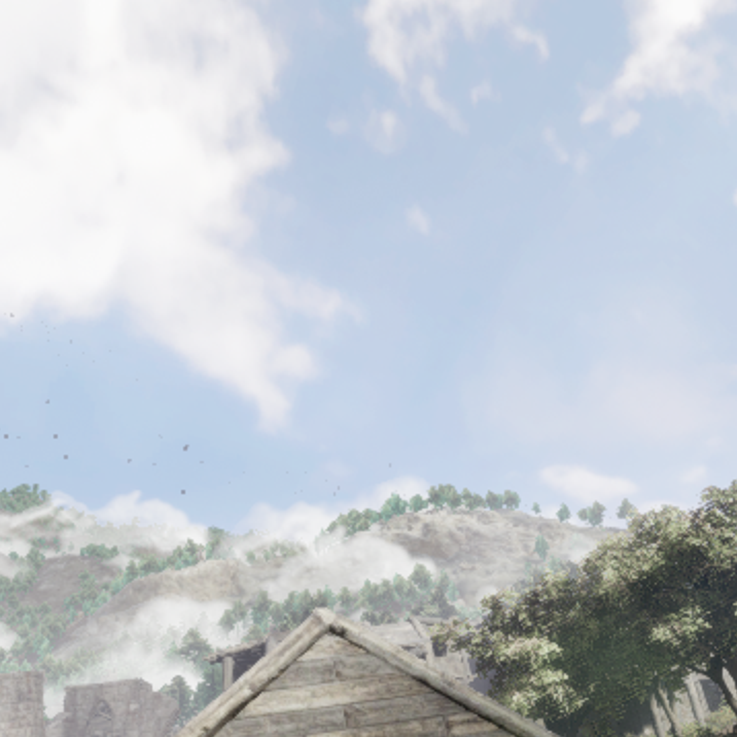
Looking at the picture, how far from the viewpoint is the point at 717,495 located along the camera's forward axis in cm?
1956

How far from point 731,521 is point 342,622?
15.2 metres

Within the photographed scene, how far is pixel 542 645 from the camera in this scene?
19.0m

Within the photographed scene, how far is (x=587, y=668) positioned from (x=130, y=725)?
48219 mm

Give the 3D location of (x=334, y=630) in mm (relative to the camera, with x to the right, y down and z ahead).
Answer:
(-525, 4326, 10086)

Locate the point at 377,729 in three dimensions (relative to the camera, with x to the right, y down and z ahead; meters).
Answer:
(0.16, 5.68, 9.43)

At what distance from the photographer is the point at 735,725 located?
23.6 m

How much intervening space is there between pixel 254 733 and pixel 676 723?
83.0 ft

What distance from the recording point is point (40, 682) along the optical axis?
34.9 m

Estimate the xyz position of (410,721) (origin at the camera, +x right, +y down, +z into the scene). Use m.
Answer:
(0.67, 5.60, 9.50)

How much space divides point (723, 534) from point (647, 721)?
19.2 meters

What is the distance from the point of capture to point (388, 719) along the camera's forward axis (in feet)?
31.2

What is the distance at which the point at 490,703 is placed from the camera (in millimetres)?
9694

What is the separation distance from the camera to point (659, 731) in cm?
2916

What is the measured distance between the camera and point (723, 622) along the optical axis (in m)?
18.7

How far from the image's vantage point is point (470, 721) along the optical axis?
9537 millimetres

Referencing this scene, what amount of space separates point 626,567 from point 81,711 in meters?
52.3

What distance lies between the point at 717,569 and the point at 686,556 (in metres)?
1.10
